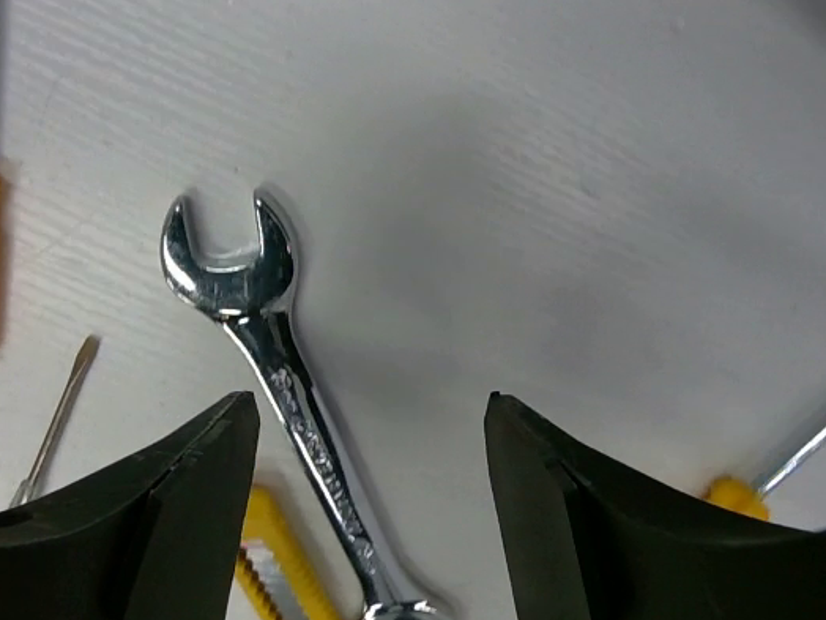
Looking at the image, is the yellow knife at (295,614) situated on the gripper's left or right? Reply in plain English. Measured against the claw, the yellow knife at (295,614) lies left.
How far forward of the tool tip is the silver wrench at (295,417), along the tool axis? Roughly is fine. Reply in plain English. Along the gripper's pointing direction, the silver wrench at (295,417) lies ahead of the fingertips by 1 centimetre.
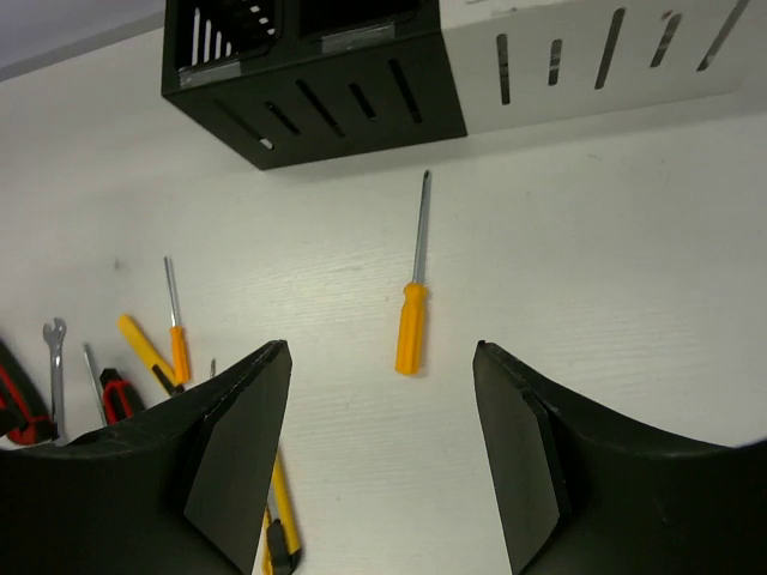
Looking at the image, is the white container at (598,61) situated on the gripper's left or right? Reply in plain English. Measured against the claw, the white container at (598,61) lies right.
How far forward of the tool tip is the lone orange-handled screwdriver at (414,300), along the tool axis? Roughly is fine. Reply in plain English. Along the gripper's pointing direction, the lone orange-handled screwdriver at (414,300) lies ahead of the fingertips by 14 centimetres.
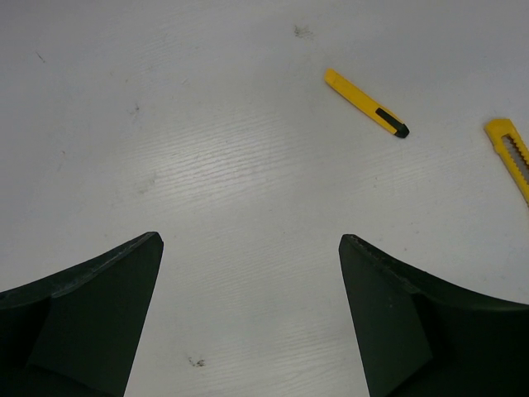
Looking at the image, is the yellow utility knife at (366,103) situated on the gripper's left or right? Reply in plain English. Measured against the claw, the yellow utility knife at (366,103) lies right.
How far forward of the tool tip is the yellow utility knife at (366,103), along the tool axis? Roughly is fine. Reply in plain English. Along the gripper's pointing direction, the yellow utility knife at (366,103) lies ahead of the fingertips by 20 centimetres.
